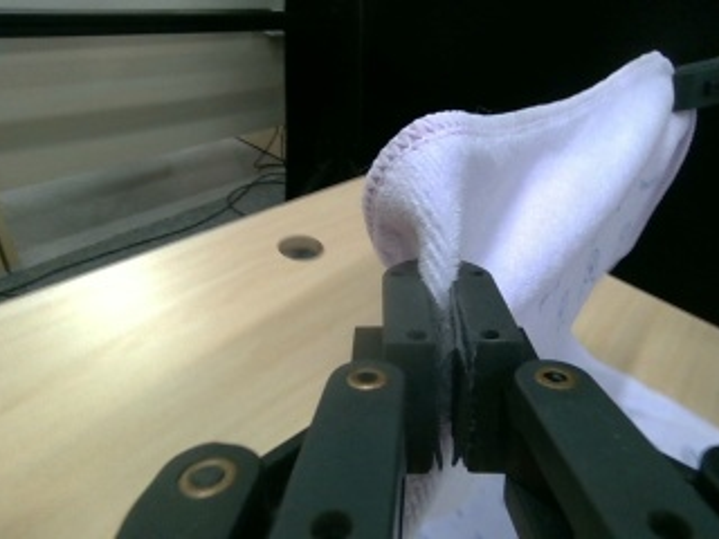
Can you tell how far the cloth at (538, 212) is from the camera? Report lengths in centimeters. It's roughly 16 centimeters from the lens.
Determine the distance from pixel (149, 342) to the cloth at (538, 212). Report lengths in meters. I'd say 0.34 meters.
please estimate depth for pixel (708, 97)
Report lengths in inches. Close to 11 inches.
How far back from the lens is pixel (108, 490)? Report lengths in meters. Approximately 0.30 meters.
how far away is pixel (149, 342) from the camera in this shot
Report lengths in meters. Maybe 0.40 meters.
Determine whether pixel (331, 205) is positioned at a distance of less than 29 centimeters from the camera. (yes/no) No.
